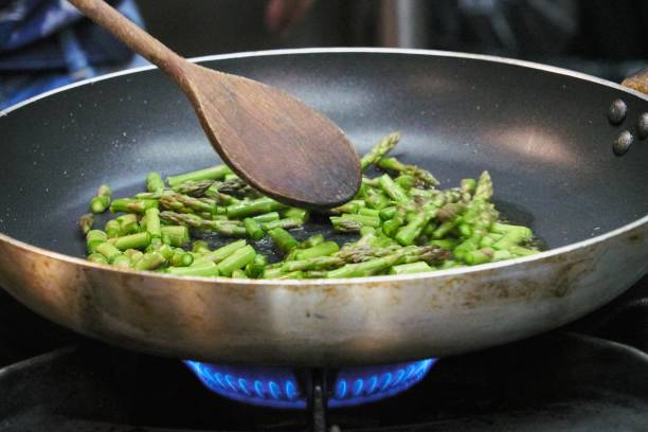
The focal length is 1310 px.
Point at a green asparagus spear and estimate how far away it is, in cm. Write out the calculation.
Pixel: (199, 175)
Edges: (166, 181), (231, 169)
Span in the image = sqrt((231 - 166)^2 + (181 - 169)^2) = 66 px
True span ≈ 3.2 cm
Depth = focal length * true span / span in the image = 1310 * 3.2 / 66 = 63.5 cm
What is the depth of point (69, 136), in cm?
63.0
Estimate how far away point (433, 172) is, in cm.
64.3
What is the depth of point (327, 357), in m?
0.446
